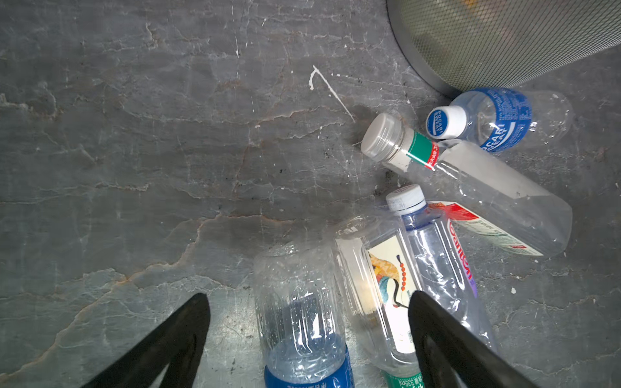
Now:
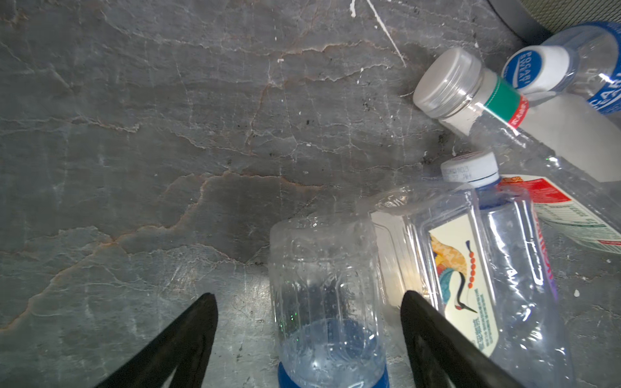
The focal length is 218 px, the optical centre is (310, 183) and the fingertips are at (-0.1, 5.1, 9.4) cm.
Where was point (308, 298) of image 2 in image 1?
[282, 308]
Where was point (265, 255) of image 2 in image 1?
[251, 280]
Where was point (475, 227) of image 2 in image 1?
[403, 244]
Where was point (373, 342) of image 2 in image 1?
[332, 337]
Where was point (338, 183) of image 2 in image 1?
[308, 217]
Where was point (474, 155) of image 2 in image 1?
[407, 188]
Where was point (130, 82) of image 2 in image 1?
[141, 153]
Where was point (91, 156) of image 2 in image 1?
[110, 212]
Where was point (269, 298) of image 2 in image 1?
[255, 315]
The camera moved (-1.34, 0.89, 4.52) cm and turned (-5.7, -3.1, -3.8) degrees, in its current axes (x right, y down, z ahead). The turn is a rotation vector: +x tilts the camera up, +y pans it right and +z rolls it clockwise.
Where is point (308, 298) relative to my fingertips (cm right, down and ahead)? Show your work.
Same point in image 1: (282, 308)
Lens distortion: small, but non-square pixels can throw off triangulation
Depth ≈ 10.3 cm
Right of the camera ≈ -0.1 cm
Down from the camera ≈ 5.1 cm
From the fingertips = (right, down, depth) − fingertips = (-0.1, 5.1, 10.3) − (-0.1, 5.1, 9.4) = (0.0, 0.0, 0.9) cm
If I closed now, would that point be between the fingertips? maybe
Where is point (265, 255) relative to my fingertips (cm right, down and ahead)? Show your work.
Same point in image 1: (251, 280)
Lens distortion: small
Corrected for the turn = (251, 280) rotated by (5.7, 3.1, 3.8) degrees = (260, 250)
Parallax in x = 260 − 265 = -5 px, too small to triangulate
Depth ≈ 15.1 cm
Right of the camera ≈ -3.1 cm
Down from the camera ≈ 4.6 cm
From the fingertips = (right, down, depth) − fingertips = (-3.1, 4.6, 15.1) − (-0.1, 5.1, 9.4) = (-3.0, -0.5, 5.7) cm
If I closed now, would that point be between the fingertips? no
